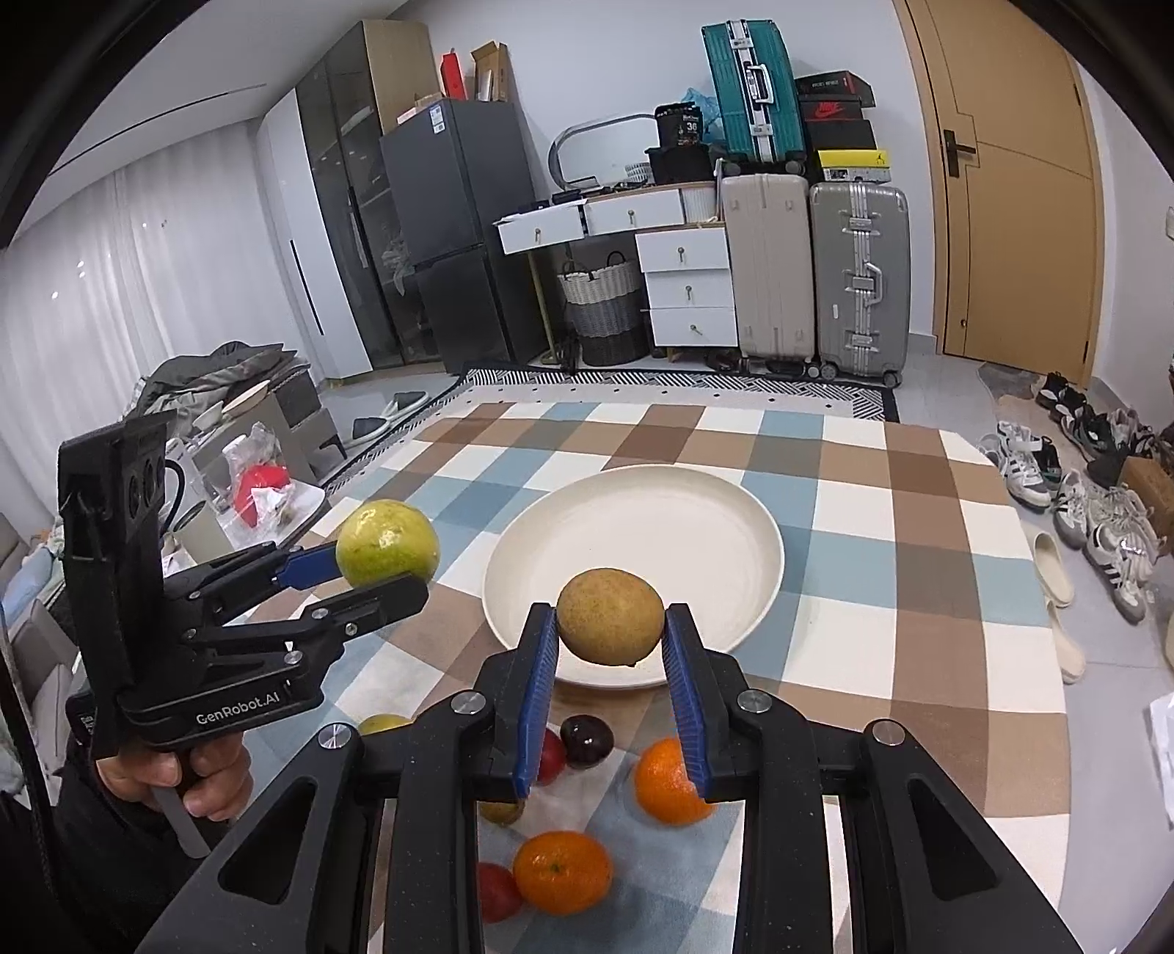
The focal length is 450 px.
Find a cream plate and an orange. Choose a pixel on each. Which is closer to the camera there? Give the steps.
Cream plate: pixel (682, 528), depth ≈ 35.8 cm
Orange: pixel (560, 869), depth ≈ 14.8 cm
Comparison: 14.8 < 35.8
Closer to the camera: orange
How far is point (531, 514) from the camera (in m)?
0.37
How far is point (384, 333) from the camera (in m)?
2.69
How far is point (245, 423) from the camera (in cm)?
106.1
